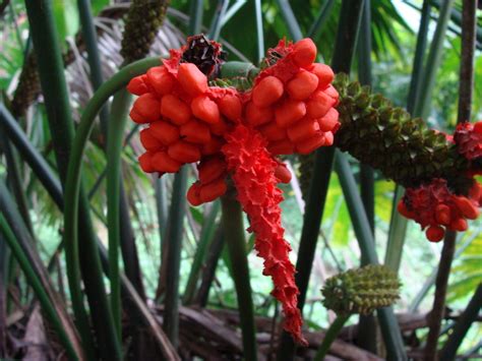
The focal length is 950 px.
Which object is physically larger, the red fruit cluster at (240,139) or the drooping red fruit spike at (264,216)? The red fruit cluster is bigger.
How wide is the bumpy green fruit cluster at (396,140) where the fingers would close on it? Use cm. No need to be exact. It's about 5cm across.
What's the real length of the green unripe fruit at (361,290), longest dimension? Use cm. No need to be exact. Somewhere around 7cm.
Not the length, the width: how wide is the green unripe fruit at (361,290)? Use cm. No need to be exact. Probably around 4cm.
